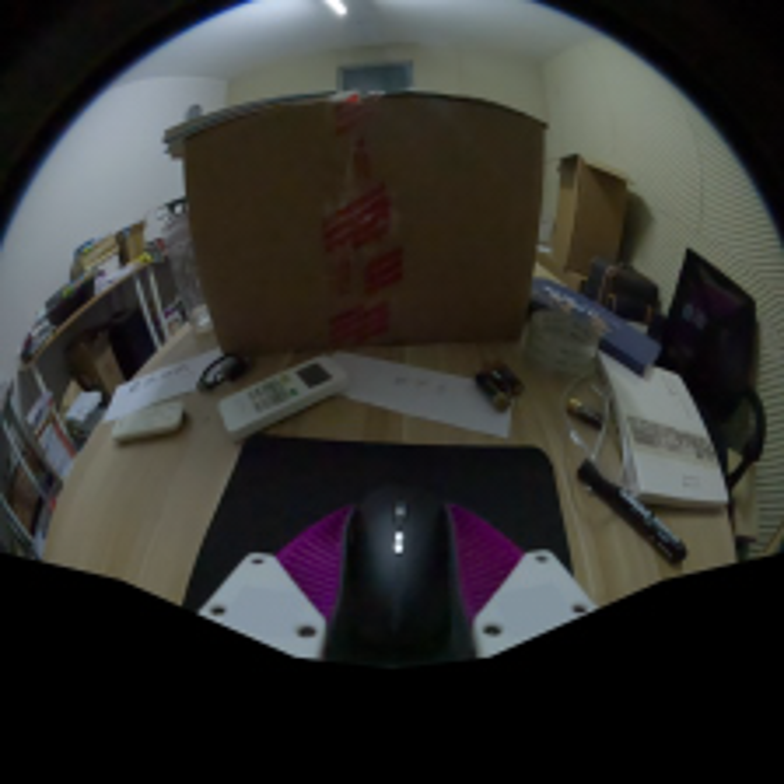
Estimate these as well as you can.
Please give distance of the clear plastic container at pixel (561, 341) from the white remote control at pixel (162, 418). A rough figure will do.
454 mm
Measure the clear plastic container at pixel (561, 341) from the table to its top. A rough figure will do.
52 mm
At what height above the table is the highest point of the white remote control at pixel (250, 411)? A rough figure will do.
19 mm
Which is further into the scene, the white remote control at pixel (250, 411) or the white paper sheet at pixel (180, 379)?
the white paper sheet
